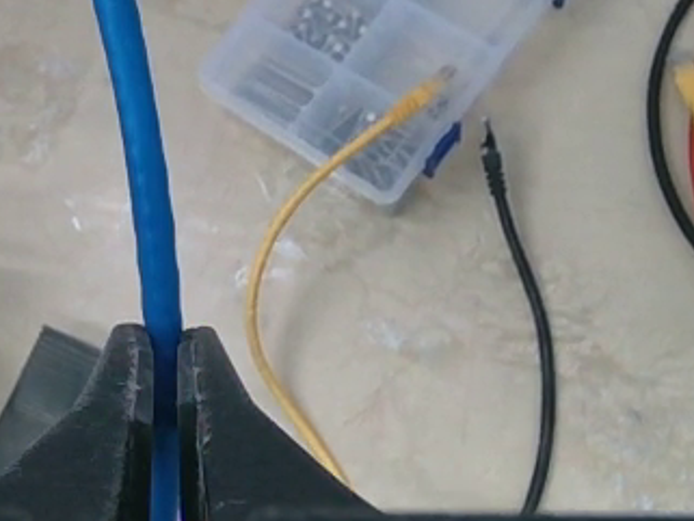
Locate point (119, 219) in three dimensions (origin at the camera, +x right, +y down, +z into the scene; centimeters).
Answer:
(-13.5, -2.4, 54.2)

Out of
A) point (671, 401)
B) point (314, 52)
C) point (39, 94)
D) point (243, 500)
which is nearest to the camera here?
point (243, 500)

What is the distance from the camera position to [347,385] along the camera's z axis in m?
0.501

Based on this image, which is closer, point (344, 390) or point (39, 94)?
point (344, 390)

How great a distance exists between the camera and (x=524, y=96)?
0.538 m

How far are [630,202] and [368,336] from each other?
15.0 cm

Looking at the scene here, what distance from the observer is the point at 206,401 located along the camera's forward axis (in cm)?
10.7

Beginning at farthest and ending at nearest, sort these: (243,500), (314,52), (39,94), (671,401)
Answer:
(39,94) > (314,52) > (671,401) > (243,500)

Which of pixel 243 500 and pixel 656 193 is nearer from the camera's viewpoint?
pixel 243 500

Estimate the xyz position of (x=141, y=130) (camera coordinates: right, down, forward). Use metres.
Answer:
(-0.029, -0.018, 0.127)

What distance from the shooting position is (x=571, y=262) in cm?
50.9

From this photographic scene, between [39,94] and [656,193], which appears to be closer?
[656,193]

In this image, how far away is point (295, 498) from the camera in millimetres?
82

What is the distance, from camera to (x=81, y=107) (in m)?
0.566

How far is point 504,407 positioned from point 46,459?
1.380ft

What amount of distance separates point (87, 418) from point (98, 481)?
18 millimetres

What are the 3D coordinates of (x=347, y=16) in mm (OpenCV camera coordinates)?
(-2, -134, 523)

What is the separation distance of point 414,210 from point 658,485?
0.179m

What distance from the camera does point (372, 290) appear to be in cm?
51.4

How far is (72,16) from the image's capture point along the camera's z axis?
1.925 ft

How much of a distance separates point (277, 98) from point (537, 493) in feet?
0.787

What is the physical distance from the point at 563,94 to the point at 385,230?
0.121 metres

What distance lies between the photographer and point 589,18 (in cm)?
54.8
